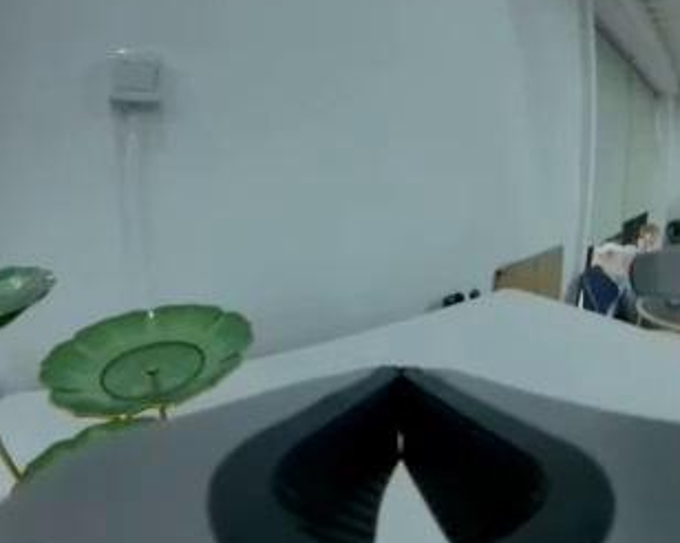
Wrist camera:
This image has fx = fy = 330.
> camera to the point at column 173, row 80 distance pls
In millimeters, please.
The point at column 173, row 80 sits about 510 mm away.
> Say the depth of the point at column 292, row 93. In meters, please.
Its depth is about 0.619 m.
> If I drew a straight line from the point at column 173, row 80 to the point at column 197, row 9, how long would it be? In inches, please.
About 5.7 in.
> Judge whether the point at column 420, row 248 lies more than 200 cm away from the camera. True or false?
false
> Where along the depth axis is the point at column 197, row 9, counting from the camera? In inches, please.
Approximately 18.9 in.
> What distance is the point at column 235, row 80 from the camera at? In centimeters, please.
Somewhere near 55.9 cm.
